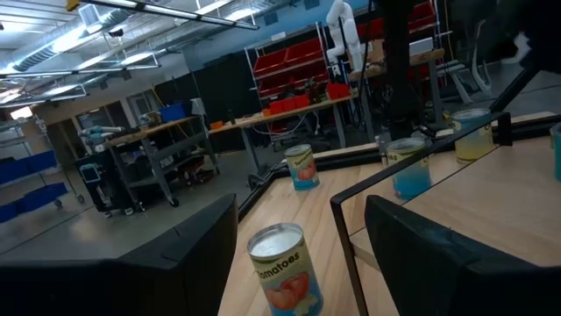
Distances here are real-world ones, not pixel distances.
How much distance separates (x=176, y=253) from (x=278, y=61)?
3.92 metres

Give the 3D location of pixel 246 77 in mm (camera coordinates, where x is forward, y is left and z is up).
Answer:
(4412, 555, 1294)

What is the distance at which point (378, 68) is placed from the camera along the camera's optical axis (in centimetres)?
254.2

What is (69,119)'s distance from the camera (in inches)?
180.99

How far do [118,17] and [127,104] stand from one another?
1.54 meters

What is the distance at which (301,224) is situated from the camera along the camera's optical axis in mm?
547

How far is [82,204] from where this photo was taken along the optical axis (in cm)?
455.5

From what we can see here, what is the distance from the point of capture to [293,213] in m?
0.60

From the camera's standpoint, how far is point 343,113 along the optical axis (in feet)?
10.81

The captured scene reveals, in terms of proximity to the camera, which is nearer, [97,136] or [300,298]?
[300,298]

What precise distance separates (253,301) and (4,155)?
213.18 inches

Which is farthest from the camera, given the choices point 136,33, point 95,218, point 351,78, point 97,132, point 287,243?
point 136,33

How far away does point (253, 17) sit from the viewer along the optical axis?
187.57 inches

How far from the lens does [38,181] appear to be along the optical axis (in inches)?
171.95

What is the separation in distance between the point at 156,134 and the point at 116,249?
147.3 centimetres

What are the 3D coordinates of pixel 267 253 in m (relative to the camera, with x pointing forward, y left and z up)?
(0.307, 0.016, -0.100)

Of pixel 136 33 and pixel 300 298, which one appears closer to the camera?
pixel 300 298
